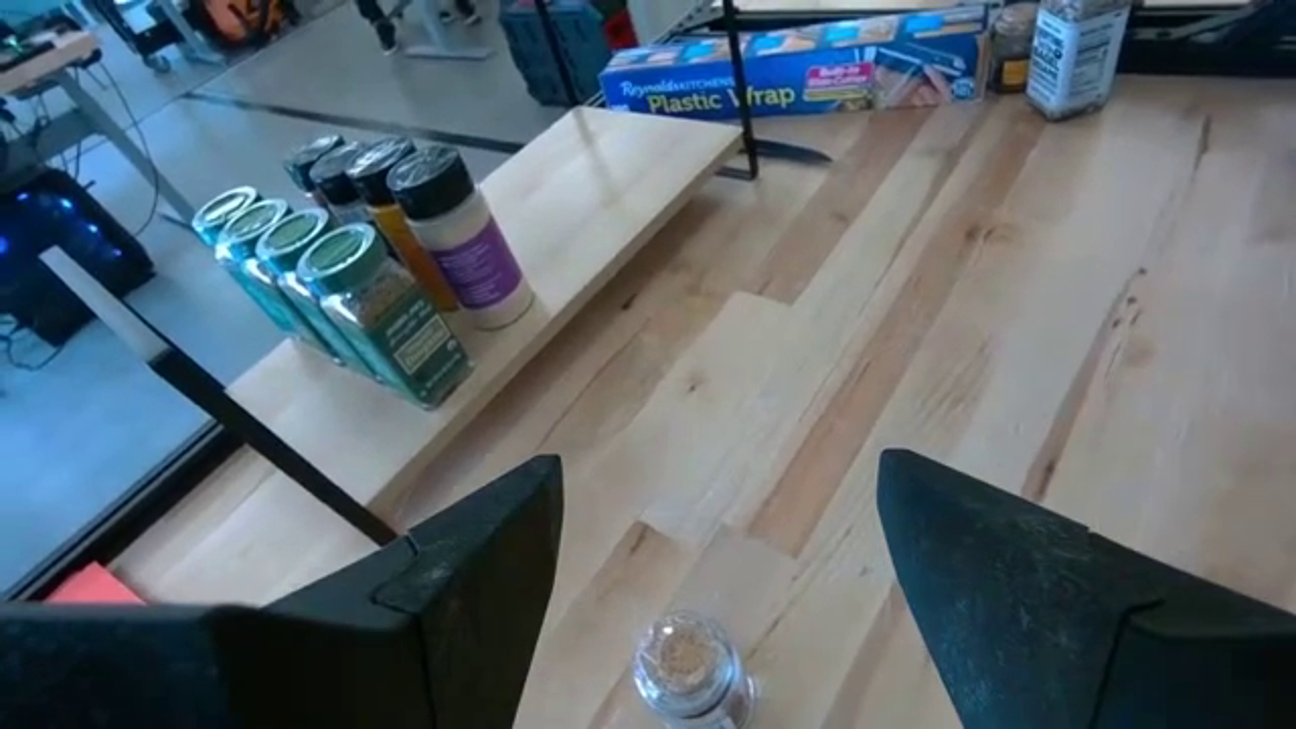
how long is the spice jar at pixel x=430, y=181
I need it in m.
~0.114 m
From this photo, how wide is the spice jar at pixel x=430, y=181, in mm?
~42 mm
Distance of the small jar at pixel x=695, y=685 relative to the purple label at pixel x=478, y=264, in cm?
~26.9 cm
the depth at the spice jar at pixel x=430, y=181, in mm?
~361 mm
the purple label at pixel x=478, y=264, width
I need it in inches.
~1.7 in
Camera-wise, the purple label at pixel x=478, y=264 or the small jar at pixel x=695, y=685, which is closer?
The small jar
